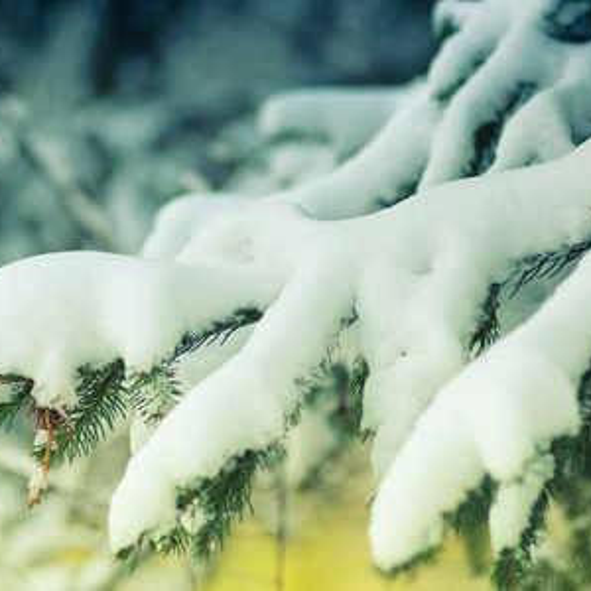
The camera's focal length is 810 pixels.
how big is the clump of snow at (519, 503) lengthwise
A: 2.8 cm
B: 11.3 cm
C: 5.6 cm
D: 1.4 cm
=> C
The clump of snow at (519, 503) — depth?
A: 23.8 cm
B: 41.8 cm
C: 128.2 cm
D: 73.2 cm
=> B
